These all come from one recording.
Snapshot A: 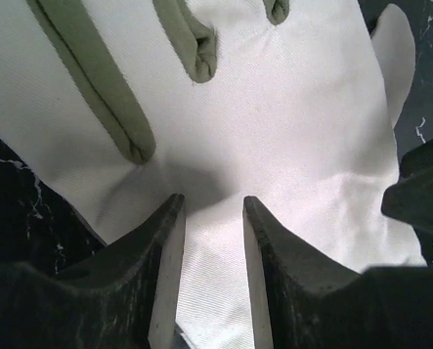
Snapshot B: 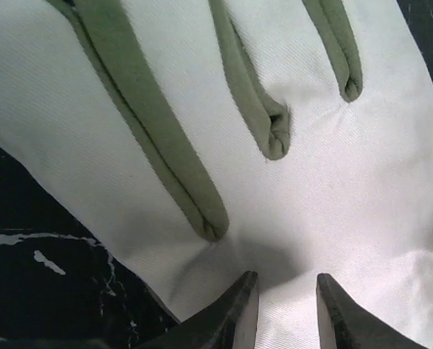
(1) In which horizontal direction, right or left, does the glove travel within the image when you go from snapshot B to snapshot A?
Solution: left
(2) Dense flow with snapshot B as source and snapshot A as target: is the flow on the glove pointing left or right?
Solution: left
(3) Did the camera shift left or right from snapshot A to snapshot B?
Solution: left
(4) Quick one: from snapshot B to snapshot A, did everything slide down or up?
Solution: up
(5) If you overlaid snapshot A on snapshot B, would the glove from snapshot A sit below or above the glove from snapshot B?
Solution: above
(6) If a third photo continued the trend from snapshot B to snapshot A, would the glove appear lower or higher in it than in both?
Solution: higher
